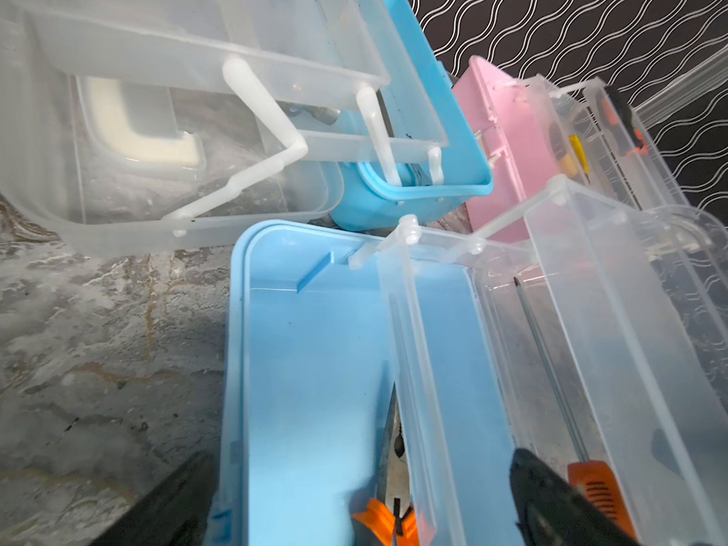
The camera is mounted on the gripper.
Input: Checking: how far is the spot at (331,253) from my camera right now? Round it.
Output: 0.19 m.
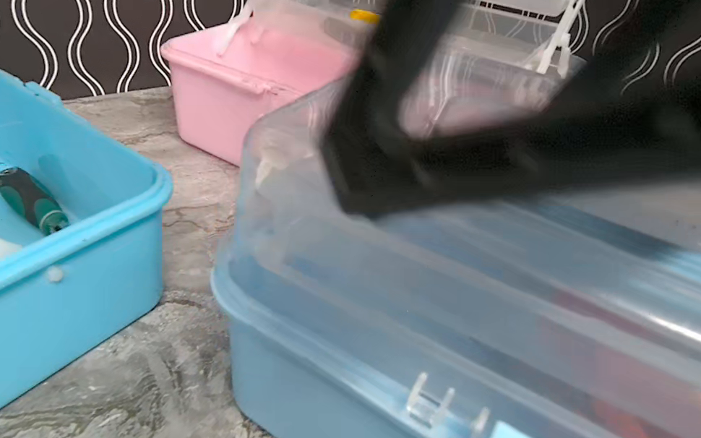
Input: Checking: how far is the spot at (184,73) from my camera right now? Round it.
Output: 0.37 m.
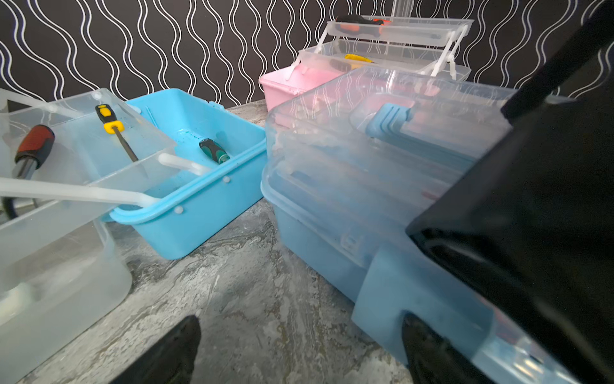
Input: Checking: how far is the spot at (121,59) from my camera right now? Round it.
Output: 0.39 m.
